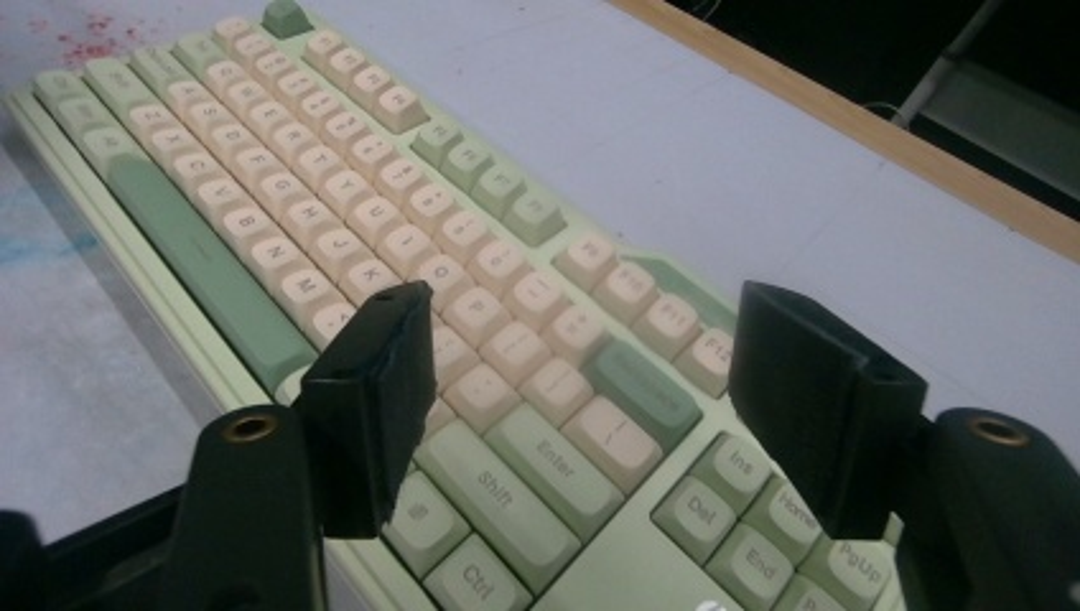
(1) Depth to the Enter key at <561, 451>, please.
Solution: 0.160 m.
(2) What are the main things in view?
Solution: A green and cream keyboard, a pale table surface with a wooden edge, and black gripper jaws
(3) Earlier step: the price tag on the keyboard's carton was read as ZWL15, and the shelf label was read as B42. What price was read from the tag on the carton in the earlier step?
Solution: ZWL15
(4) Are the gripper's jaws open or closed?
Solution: Open
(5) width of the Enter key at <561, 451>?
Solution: 0.017 m.
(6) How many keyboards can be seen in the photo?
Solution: There is one keyboard.
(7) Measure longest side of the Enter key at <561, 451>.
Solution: 0.039 m.
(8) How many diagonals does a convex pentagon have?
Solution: A convex pentagon has five diagonals.
